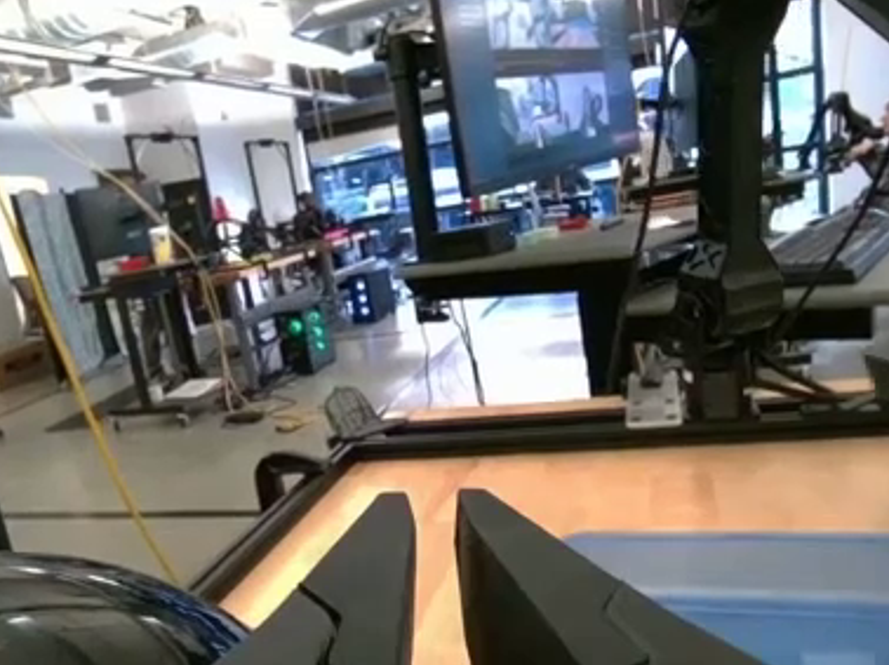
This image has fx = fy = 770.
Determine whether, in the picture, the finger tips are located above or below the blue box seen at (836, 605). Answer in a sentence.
The finger tips appear above the blue box seen at (836, 605) in the picture.

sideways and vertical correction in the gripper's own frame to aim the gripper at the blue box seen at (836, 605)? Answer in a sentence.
The gripper should go 25.3 cm to the right and 20.0 cm down.

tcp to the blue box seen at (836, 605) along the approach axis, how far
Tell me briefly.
Close to 25.1 cm.

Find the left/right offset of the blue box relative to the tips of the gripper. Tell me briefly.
About 25.3 cm to the right, I think.

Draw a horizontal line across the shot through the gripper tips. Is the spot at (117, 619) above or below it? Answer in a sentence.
The spot at (117, 619) appears below the gripper tips in the shot.

